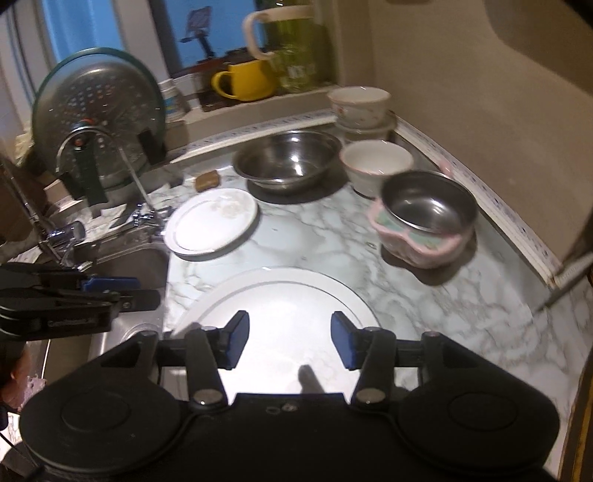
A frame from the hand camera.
1. What's the range from the camera to the pot lid at [96, 108] in mm? Tell me briefly.
Approximately 383 millimeters.
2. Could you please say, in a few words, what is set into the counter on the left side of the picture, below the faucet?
A metal sink
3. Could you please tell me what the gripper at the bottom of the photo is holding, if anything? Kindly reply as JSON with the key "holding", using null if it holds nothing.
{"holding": null}
4. Depth of the spot at pixel [208, 248] from the viewer in mm? Tell me briefly.
Close to 384 millimeters.
5. Compare the depth of the spot at pixel [481, 259] and the spot at pixel [295, 380]; which is closer to the camera? Tell me briefly.
The spot at pixel [295, 380].
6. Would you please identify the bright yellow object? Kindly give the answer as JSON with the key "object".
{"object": "mug"}
7. Estimate the distance between the camera and the spot at pixel [242, 237]. [mm] Answer in a sentence.
I'd say 395 millimeters.
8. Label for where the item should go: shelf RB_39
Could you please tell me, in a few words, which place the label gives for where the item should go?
Shelf RB_39
